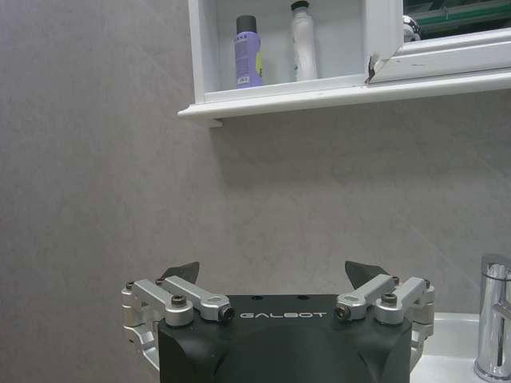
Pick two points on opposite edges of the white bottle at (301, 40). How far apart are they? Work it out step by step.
Actual span ~ 3.3 cm
Endpoints: (294, 41), (314, 39)
Span in the image = sqrt((314 - 294)**2 + (41 - 39)**2) = 20 px
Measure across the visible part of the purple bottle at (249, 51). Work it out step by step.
Actual span ~ 4.0 cm
Endpoints: (235, 52), (259, 51)
Span in the image = sqrt((259 - 235)**2 + (52 - 51)**2) = 24 px
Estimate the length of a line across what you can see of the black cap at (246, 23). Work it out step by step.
Actual span ~ 3.1 cm
Endpoints: (236, 24), (255, 23)
Span in the image = sqrt((255 - 236)**2 + (24 - 23)**2) = 19 px
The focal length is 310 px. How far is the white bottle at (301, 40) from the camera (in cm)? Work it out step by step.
Distance from the camera = focal length * actual span / span in the image = 310 * 3.3 / 20 = 51.1 cm
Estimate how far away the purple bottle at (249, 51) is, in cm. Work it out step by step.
Distance from the camera = focal length * actual span / span in the image = 310 * 4.0 / 24 = 51.7 cm
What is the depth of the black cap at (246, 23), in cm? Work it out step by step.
Distance from the camera = focal length * actual span / span in the image = 310 * 3.1 / 19 = 50.6 cm
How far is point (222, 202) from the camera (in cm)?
62.2
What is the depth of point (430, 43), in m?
0.414
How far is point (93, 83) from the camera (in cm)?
65.8
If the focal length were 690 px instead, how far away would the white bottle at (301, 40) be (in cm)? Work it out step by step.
Distance from the camera = focal length * actual span / span in the image = 690 * 3.3 / 20 = 113.8 cm
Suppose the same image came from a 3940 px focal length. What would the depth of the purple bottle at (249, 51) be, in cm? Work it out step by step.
Distance from the camera = focal length * actual span / span in the image = 3940 * 4.0 / 24 = 656.7 cm
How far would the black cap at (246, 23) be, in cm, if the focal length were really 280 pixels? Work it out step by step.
Distance from the camera = focal length * actual span / span in the image = 280 * 3.1 / 19 = 45.7 cm
